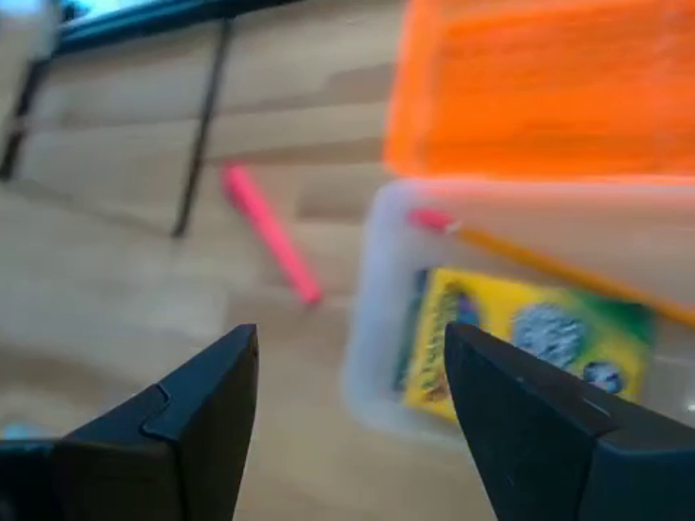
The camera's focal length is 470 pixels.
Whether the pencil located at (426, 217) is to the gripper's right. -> Yes.
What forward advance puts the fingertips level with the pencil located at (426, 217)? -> 183 millimeters.
